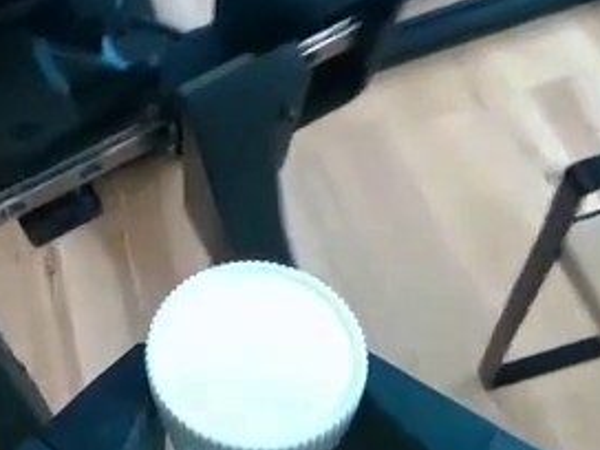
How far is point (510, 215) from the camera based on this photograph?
0.44 meters

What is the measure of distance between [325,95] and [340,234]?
0.26 meters

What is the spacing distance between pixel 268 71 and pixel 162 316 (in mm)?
87

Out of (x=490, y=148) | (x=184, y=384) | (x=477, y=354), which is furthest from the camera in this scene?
(x=490, y=148)

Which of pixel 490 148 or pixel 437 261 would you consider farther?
pixel 490 148

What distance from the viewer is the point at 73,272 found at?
0.43 metres

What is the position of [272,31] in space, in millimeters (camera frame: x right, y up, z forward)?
(-7, 43, 161)

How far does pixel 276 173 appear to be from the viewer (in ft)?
0.56

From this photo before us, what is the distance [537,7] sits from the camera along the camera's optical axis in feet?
1.67

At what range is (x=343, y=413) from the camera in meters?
0.08

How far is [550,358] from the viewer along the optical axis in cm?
38.9

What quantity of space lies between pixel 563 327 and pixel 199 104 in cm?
30.1

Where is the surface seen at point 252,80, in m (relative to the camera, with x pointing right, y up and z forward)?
(-0.011, 0.032, 0.160)

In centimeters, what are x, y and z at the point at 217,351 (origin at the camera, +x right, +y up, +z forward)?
(-1.0, -1.5, 8.6)

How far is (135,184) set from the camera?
0.46 meters

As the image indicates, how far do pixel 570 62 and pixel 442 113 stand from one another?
0.291 ft

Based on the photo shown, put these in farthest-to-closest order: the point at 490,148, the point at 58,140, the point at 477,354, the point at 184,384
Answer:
1. the point at 490,148
2. the point at 477,354
3. the point at 58,140
4. the point at 184,384

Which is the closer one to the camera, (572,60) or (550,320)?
(550,320)

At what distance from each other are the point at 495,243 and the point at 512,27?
17.2 cm

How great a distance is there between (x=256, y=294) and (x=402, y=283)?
33.2cm

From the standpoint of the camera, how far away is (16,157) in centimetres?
13.9

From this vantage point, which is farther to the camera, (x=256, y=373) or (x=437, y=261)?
(x=437, y=261)

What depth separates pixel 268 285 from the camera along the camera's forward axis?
9.2cm
